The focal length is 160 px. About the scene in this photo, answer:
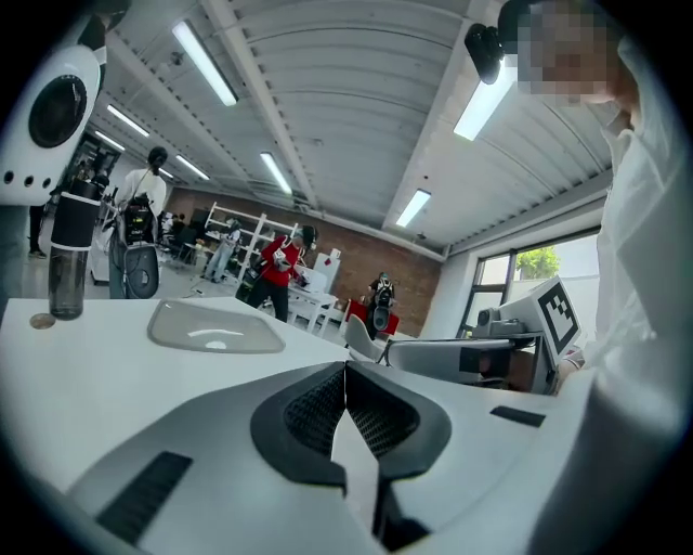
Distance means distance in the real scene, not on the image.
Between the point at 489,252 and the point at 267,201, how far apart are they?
577.0 centimetres

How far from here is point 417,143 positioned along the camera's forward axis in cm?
140.4

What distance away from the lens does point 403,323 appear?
4143 mm

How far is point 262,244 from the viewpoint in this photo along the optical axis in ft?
13.226

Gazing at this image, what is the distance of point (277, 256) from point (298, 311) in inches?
28.47

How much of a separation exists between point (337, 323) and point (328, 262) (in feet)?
5.257

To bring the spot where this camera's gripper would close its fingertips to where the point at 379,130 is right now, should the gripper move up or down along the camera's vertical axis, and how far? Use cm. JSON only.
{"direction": "up", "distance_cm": 189.4}

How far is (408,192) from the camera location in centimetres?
261.2

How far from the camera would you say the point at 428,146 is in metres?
1.563

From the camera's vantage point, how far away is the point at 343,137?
1.884m

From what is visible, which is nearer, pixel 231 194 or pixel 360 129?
pixel 360 129

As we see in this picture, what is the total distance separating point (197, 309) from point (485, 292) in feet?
12.946

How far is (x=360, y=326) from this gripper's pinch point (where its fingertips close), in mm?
1300

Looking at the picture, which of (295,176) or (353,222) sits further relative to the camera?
(353,222)

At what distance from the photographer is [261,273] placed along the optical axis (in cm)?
154.4

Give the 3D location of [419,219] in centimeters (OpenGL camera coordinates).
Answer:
(164.3, 131.0, -331.4)

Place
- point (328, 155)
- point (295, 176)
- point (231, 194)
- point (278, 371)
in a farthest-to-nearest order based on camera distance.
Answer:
point (231, 194) → point (295, 176) → point (328, 155) → point (278, 371)

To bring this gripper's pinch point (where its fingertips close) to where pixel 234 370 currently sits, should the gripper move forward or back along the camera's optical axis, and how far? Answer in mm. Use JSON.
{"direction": "forward", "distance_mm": 173}

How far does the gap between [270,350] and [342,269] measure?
12.850ft

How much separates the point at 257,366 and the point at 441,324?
396.1 cm

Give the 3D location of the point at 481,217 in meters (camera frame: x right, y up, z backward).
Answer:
(2.407, 1.090, -2.307)

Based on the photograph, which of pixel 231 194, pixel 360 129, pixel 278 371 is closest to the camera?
pixel 278 371

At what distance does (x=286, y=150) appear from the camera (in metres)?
2.203

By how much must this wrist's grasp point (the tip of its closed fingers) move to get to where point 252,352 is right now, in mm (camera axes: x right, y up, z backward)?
(-247, -139, -264)

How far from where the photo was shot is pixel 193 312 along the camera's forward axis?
39.3 cm

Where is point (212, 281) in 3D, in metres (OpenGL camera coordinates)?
(-3.046, -0.053, -3.194)

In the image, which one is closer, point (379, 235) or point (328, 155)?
point (328, 155)
